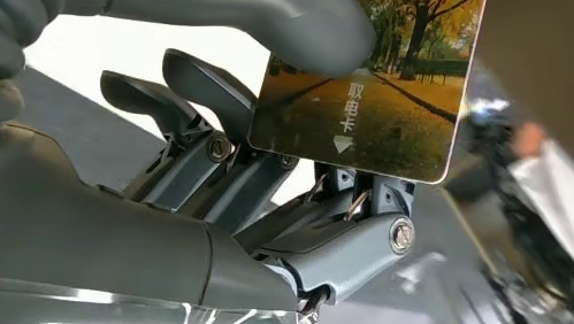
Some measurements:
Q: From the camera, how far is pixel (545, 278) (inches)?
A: 65.9
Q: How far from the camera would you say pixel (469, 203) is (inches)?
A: 96.0
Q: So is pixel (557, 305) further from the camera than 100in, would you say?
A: No
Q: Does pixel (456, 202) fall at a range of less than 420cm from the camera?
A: Yes
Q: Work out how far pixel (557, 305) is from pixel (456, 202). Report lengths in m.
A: 0.885
